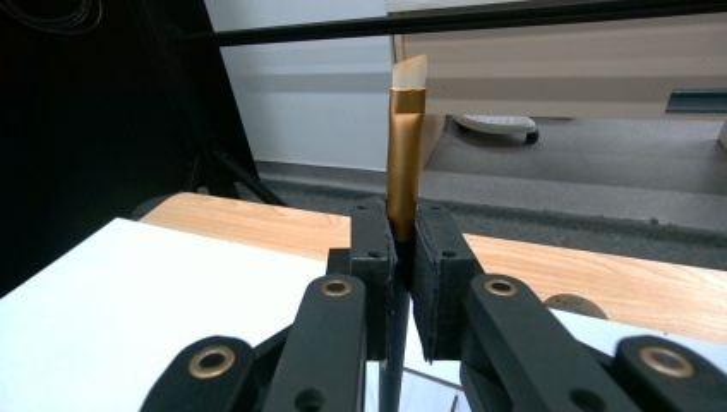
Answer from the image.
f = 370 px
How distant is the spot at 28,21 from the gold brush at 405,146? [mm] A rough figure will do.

Roughly 1445 mm.

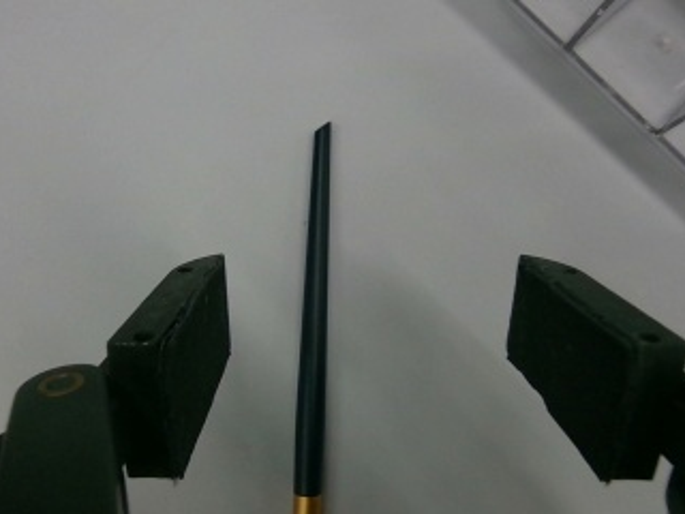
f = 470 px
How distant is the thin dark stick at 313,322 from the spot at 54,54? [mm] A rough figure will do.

Roughly 120 mm.

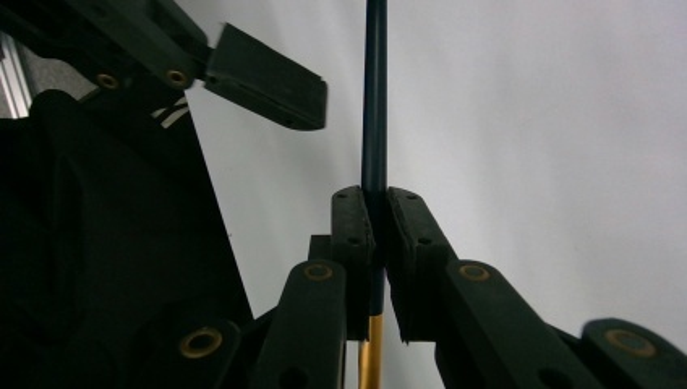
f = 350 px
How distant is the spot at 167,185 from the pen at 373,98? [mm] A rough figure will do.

Roughly 247 mm.

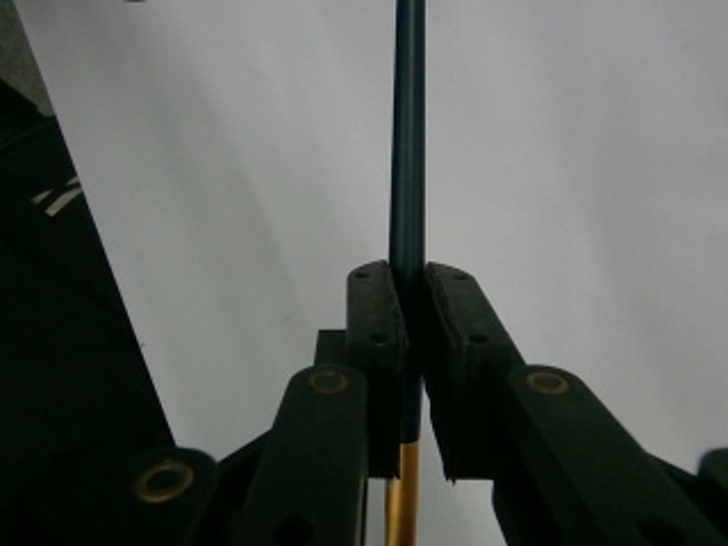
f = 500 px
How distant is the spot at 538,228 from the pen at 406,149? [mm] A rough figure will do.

Roughly 152 mm.

